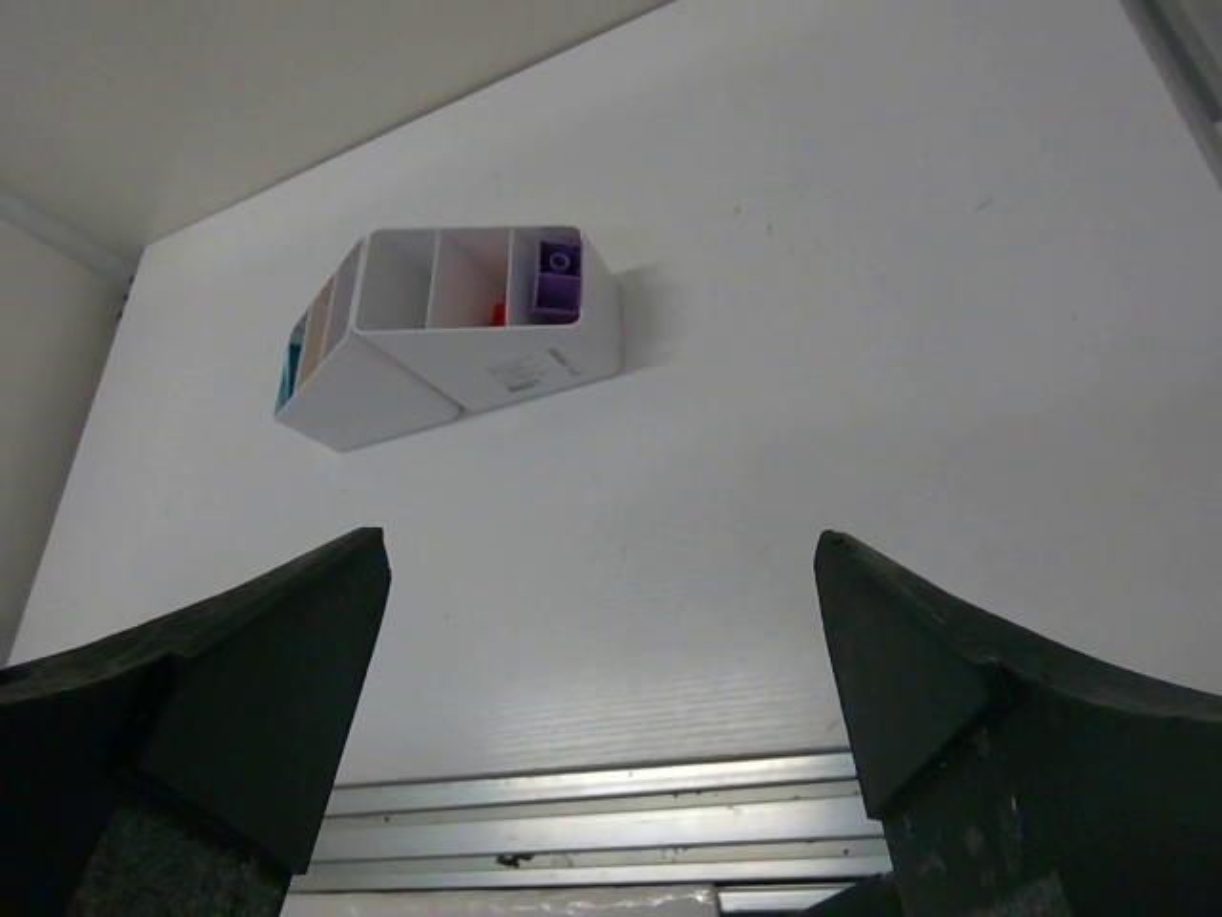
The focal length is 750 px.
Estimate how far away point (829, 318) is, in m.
0.52
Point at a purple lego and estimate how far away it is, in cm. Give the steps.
Location: (558, 295)
Opposite edges: (555, 324), (557, 244)
Apparent size = √((557 - 555)² + (324 - 244)²) = 80 px
Real size ≈ 5.9 cm
Depth = focal length · real size / apparent size = 750 · 5.9 / 80 = 55.3 cm
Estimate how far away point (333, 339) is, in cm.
56.5
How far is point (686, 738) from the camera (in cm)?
44.7
